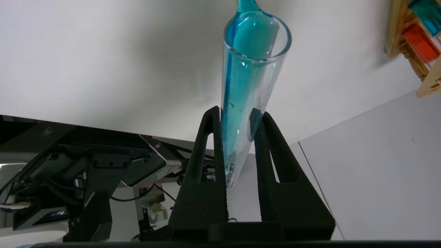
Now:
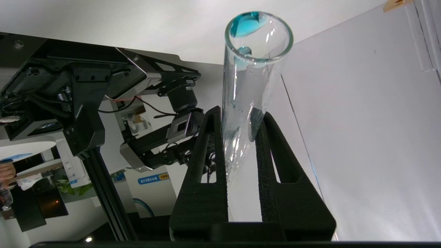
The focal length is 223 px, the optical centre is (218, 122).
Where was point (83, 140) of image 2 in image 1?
[85, 233]
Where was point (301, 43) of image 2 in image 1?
[329, 130]
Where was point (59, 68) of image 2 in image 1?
[79, 153]
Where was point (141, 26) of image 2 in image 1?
[162, 113]
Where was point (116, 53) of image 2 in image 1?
[138, 140]
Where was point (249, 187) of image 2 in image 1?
out of view
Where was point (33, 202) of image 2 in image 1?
out of view
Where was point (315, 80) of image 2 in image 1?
[349, 170]
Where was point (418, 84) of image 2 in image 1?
out of view
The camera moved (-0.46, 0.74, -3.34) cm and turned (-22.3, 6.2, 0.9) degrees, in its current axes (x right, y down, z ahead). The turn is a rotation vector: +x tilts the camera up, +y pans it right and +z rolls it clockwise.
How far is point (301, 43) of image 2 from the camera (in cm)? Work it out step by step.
In image 1: (329, 130)
Lens distortion: small
With the camera's turn undone = (329, 130) rotated by (22.3, -6.2, -0.9) degrees = (306, 40)
Disparity in x = 306 - 301 = 5 px, too small to triangulate
Depth by eye: about 75.8 cm
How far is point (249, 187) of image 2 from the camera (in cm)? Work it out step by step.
In image 1: out of view, so can't triangulate
Depth by eye: about 92.1 cm
